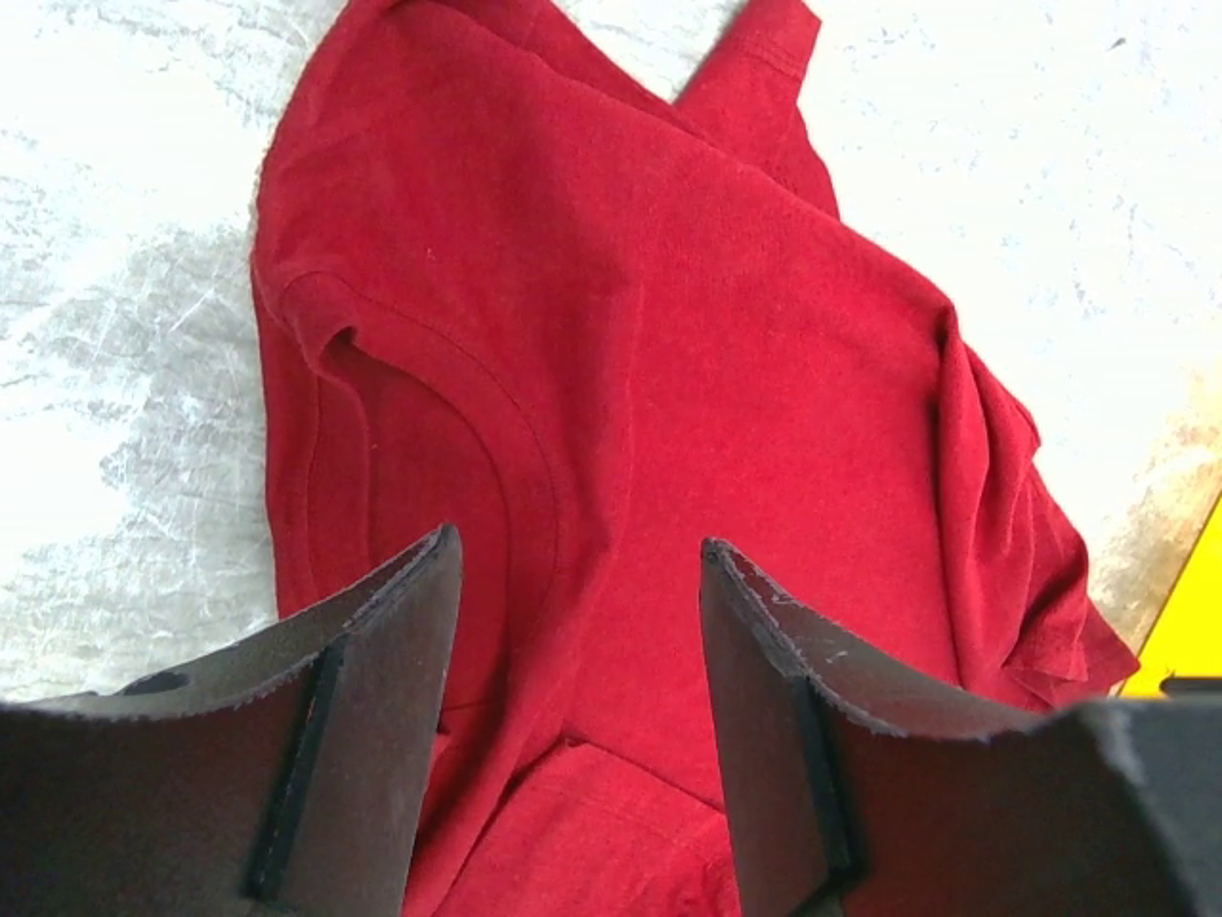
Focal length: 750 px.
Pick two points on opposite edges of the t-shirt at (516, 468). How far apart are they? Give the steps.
Real size ≈ 29.3 cm
Endpoints: (277, 570), (936, 290)
Apparent size = √((936 - 277)² + (570 - 290)²) = 716 px
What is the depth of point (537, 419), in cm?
27.7
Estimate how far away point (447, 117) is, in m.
0.23
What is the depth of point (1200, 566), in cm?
58.6
